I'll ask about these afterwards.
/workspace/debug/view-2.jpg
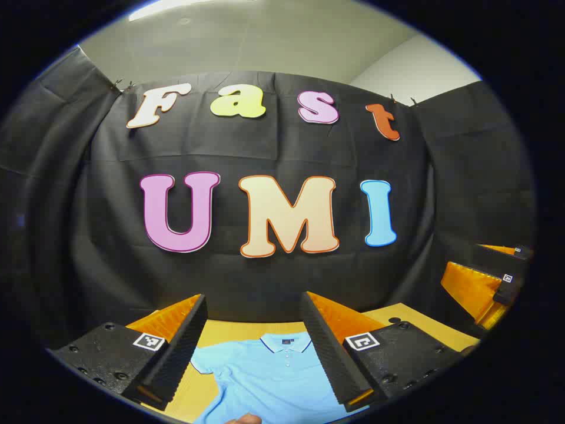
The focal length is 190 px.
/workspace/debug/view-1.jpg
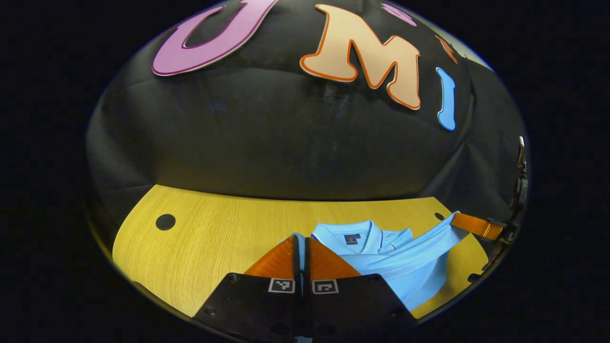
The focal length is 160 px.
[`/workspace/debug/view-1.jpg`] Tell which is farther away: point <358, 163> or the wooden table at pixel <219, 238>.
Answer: Point <358, 163>.
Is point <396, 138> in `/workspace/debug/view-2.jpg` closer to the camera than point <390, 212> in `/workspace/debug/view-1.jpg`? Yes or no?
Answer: No.
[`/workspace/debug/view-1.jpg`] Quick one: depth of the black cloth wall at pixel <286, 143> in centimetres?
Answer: Approximately 27.4 centimetres.
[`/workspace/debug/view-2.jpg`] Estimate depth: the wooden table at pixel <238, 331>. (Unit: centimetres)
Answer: Approximately 50.5 centimetres.
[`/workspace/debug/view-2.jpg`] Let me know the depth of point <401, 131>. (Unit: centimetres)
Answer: Approximately 75.8 centimetres.
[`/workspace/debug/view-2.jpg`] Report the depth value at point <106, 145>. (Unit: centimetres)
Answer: Approximately 52.6 centimetres.
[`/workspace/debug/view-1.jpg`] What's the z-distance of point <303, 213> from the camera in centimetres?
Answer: Approximately 33.2 centimetres.
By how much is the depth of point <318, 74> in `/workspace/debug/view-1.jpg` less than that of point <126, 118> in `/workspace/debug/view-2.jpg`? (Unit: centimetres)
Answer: 37.0 centimetres.
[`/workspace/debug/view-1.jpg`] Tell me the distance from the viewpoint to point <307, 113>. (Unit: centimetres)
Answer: Approximately 24.9 centimetres.
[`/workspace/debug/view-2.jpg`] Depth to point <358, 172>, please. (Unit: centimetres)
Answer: Approximately 68.3 centimetres.
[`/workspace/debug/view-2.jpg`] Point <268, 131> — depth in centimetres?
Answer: Approximately 66.9 centimetres.
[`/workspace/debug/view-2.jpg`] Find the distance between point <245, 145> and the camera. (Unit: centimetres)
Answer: Approximately 64.2 centimetres.
